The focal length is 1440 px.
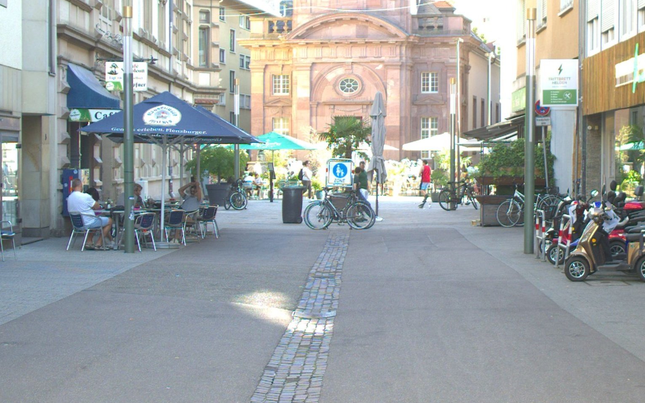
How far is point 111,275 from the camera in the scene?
20800 mm

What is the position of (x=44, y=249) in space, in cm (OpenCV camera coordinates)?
(-507, 87, 2637)

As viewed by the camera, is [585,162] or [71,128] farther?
[585,162]

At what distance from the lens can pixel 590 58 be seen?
31.0 metres

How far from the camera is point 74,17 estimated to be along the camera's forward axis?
104 feet

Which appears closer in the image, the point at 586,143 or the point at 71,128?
the point at 71,128

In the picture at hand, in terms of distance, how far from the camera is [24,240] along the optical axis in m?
27.2

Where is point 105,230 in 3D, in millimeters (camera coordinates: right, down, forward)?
(-4054, 533, 27095)

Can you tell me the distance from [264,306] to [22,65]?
459 inches

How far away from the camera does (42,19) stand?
2824 cm

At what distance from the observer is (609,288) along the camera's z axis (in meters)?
19.0

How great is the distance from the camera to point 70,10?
29343 mm

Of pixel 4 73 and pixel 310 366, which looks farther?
pixel 4 73

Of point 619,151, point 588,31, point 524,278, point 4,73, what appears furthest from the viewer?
point 588,31

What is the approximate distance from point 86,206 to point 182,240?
144 inches

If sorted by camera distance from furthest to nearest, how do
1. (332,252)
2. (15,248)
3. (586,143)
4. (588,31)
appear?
1. (586,143)
2. (588,31)
3. (332,252)
4. (15,248)

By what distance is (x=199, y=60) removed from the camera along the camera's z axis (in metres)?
53.5

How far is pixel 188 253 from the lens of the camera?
26.3 meters

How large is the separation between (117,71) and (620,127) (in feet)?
42.3

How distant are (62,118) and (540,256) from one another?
1101 centimetres

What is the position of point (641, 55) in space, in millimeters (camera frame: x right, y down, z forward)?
(5696, -2588, 25687)

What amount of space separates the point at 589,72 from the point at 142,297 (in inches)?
639

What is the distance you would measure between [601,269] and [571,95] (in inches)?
458
